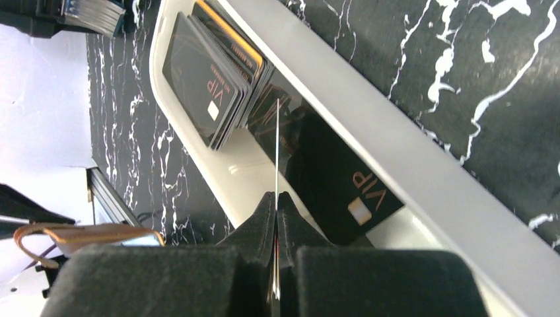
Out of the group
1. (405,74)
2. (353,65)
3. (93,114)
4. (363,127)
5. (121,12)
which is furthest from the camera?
(93,114)

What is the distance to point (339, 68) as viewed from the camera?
0.576 feet

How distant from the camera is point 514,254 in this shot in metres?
0.112

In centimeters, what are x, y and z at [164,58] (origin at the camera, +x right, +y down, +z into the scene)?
(-9.3, -8.2, 22.7)

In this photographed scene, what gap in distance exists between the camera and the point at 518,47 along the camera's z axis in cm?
13.6

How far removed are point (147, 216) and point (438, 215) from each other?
1.635 feet

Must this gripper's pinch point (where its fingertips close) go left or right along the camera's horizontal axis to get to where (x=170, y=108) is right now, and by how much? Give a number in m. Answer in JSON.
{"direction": "left", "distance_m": 0.084}

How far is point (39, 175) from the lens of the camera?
63.9 centimetres

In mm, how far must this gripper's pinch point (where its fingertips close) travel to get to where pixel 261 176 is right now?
66

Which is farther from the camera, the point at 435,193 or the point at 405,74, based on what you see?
the point at 405,74

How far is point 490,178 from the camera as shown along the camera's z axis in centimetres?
15.1

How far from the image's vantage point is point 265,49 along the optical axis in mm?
140

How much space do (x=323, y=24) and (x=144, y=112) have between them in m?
0.338

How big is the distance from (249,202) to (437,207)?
0.116 meters

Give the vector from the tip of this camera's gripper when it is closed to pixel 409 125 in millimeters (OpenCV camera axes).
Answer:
(75, -39, 12)

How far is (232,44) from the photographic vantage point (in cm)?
18.8

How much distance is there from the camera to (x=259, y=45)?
14.2 centimetres

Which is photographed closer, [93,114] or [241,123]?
[241,123]

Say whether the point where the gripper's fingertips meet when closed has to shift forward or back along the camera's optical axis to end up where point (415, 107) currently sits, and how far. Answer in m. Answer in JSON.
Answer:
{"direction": "forward", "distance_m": 0.023}

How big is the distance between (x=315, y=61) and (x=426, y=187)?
0.090 metres

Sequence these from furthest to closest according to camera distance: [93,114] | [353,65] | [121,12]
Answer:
[93,114] → [121,12] → [353,65]

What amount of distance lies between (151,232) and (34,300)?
310 millimetres

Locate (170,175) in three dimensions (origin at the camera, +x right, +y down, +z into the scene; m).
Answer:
(-0.158, 0.020, 0.411)

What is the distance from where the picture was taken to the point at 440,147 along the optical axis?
16.1 cm

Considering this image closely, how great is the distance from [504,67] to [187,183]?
0.343 metres

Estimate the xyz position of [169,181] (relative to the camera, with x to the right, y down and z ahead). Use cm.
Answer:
(-16.3, 2.9, 41.8)
